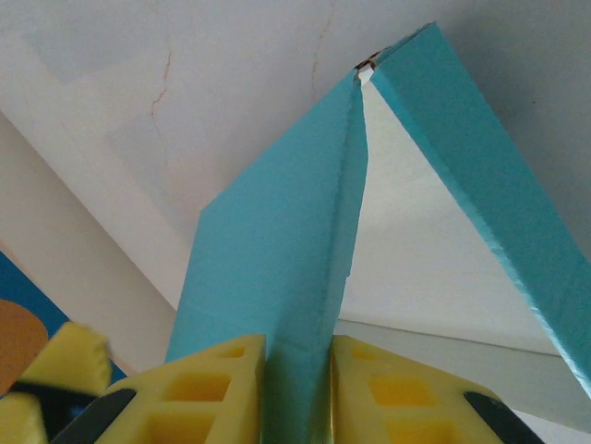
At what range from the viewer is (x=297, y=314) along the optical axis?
0.09 meters

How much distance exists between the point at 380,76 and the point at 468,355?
0.18m

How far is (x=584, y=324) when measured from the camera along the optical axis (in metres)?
0.11

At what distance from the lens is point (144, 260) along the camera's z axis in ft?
1.90

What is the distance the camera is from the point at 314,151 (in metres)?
0.10

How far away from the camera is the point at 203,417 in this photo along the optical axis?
5.8cm

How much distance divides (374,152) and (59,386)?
272 millimetres

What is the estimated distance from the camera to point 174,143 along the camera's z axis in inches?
10.91

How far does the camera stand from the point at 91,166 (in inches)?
17.40

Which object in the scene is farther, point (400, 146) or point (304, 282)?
point (400, 146)

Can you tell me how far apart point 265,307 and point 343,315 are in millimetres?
191

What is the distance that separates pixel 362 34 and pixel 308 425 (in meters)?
0.13

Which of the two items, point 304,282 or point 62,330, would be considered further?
point 62,330

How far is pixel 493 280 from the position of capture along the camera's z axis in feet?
0.56

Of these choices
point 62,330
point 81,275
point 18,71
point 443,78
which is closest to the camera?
point 443,78

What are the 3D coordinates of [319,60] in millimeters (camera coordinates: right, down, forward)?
(11, -69, 155)

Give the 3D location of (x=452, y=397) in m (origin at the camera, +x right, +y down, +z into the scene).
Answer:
(0.028, 0.030, 0.062)
